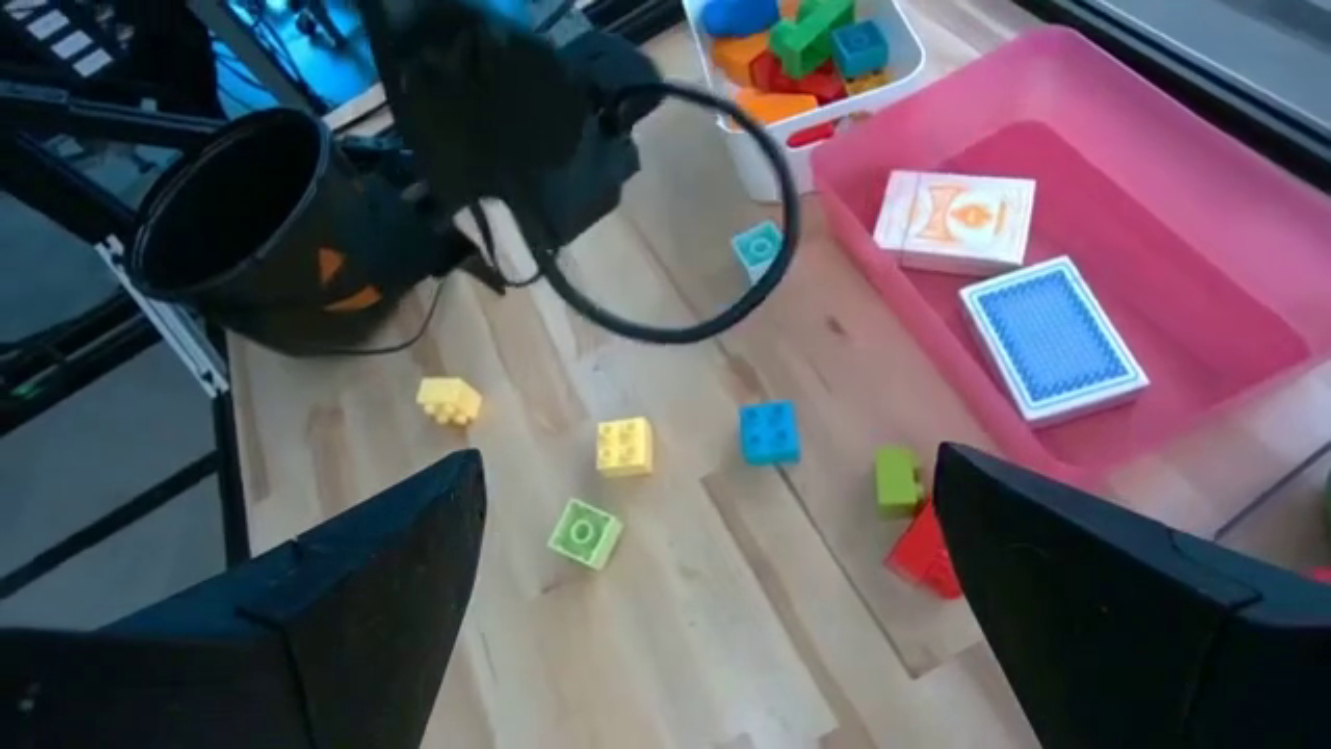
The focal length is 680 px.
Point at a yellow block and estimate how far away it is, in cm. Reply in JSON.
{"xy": [620, 435], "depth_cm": 43.6}
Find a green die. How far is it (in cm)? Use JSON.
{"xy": [585, 537], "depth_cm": 41.8}
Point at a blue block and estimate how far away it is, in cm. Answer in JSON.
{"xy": [770, 429], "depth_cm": 40.7}
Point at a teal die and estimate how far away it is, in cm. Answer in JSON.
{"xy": [755, 246], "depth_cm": 47.6}
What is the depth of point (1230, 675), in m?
0.058
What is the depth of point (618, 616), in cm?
40.2
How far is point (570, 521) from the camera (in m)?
0.421
